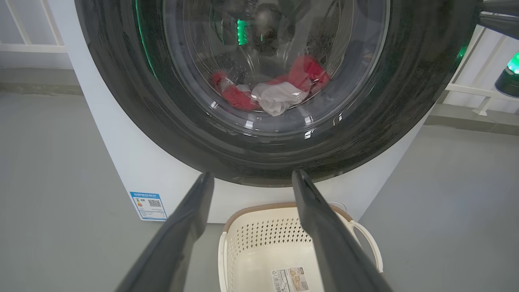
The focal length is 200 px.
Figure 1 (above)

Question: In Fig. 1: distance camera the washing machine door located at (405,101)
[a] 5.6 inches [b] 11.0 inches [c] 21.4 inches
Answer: [b]

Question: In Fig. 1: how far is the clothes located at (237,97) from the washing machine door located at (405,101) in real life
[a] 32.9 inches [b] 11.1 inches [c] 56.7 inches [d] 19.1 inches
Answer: [b]

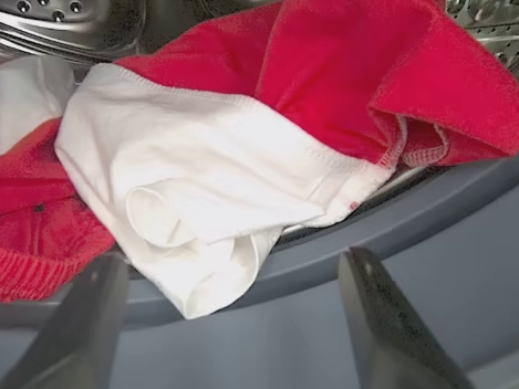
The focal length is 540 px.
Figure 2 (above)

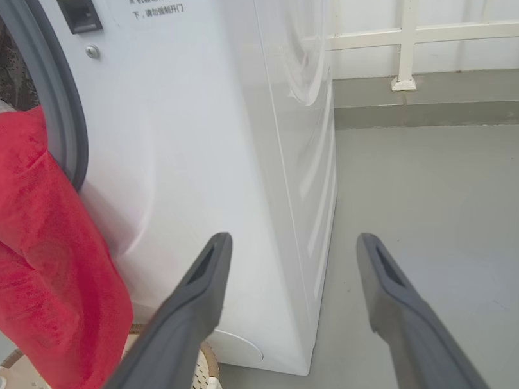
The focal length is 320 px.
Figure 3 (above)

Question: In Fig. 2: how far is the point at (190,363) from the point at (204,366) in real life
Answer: 0.2 inches

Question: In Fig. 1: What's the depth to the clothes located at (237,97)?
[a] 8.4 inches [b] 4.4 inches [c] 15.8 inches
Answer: [c]

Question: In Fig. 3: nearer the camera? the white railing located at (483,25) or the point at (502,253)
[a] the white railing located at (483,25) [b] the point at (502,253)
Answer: [b]

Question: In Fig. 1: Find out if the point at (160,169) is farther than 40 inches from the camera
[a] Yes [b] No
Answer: [b]

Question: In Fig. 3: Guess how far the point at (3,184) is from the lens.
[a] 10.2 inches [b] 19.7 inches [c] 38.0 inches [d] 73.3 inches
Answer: [a]

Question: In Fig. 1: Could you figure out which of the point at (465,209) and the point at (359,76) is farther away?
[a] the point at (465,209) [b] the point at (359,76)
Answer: [a]

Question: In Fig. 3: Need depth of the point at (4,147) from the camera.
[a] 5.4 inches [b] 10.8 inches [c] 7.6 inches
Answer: [b]

